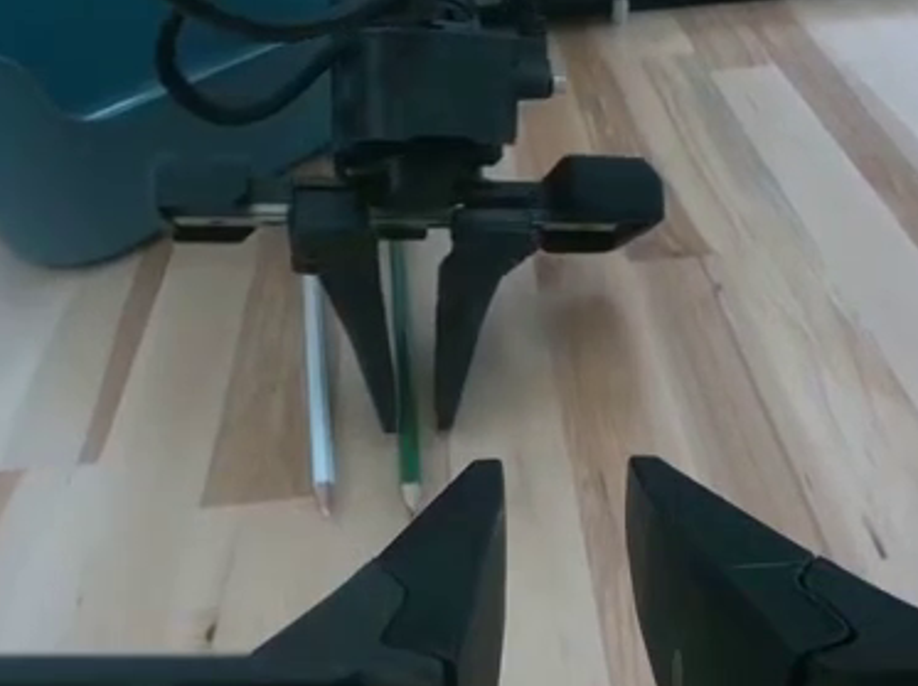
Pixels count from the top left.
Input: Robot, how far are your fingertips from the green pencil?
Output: Around 213 mm, I'd say.
